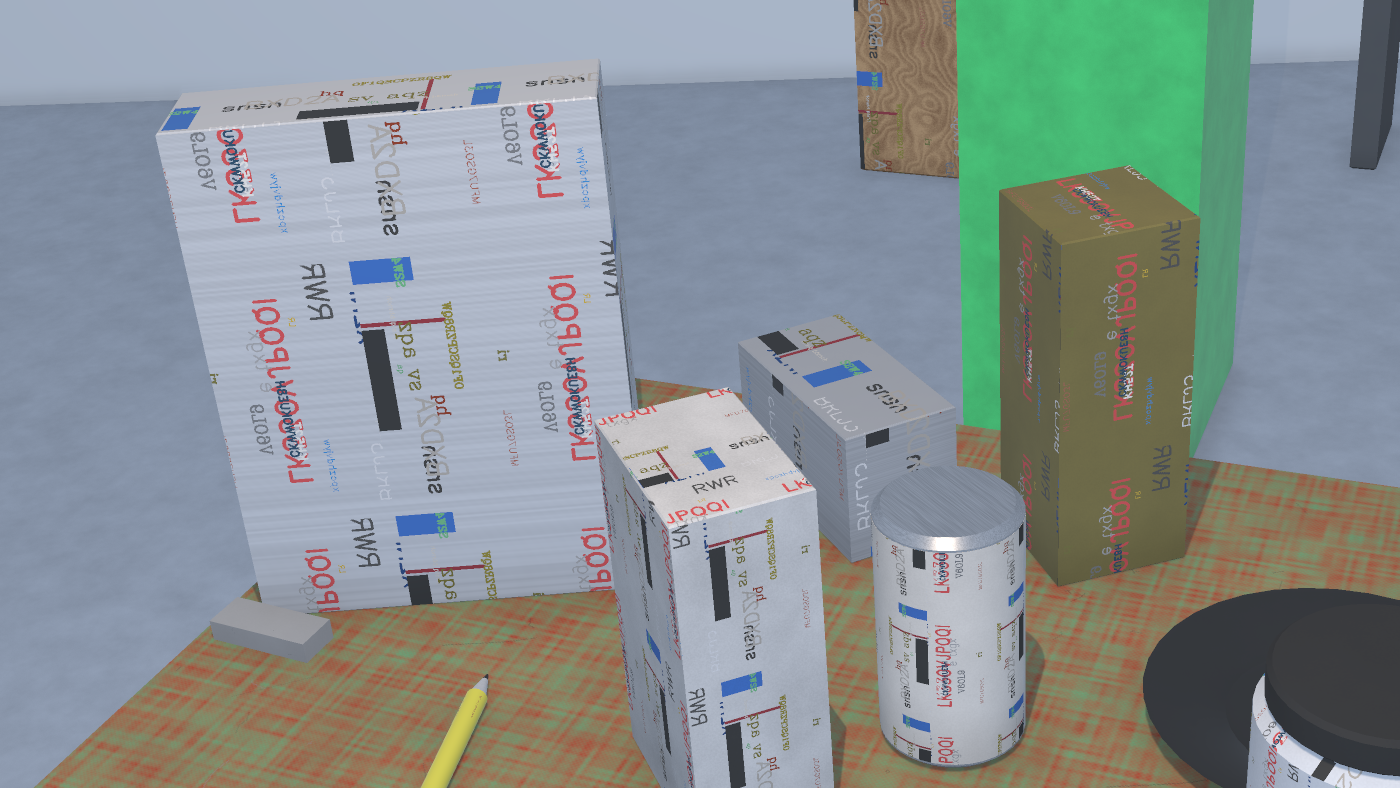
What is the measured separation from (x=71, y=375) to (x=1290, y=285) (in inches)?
69.44

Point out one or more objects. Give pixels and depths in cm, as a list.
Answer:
- box (409, 327): 92.9 cm

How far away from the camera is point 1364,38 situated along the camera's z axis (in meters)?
2.99

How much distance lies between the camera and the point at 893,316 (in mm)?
2768

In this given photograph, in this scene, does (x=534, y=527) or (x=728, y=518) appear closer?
(x=728, y=518)

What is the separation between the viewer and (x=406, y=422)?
954 millimetres

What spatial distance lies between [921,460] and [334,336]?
305 millimetres

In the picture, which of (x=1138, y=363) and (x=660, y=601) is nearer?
(x=660, y=601)

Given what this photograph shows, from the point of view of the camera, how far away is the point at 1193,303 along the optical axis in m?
0.92

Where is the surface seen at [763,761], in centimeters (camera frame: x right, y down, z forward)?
(2.6, 15.3, 80.4)

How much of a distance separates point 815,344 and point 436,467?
229mm

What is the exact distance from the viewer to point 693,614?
0.76 meters

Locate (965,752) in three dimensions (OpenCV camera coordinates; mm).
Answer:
(117, 158, 851)

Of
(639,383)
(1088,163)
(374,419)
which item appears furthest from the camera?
(1088,163)

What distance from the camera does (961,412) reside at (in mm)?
2510

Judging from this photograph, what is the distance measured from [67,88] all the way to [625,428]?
3378 mm

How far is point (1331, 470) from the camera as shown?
2.32 metres

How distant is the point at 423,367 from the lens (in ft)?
3.08
